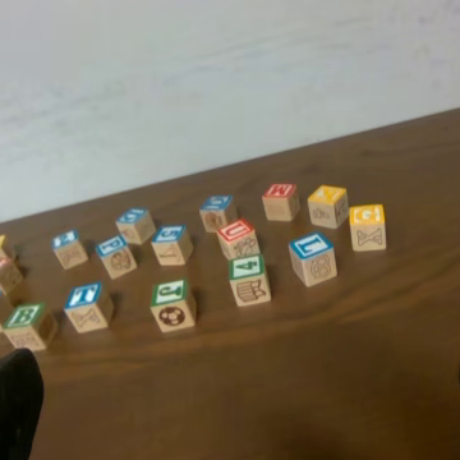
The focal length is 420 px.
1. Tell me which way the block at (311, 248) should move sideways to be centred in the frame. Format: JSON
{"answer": "left"}
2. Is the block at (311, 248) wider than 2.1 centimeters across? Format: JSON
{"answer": true}
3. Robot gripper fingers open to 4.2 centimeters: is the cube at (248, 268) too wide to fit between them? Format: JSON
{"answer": false}
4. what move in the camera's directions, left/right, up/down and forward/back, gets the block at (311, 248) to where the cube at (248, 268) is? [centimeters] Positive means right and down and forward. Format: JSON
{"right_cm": -5.3, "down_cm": 1.7, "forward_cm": -0.2}
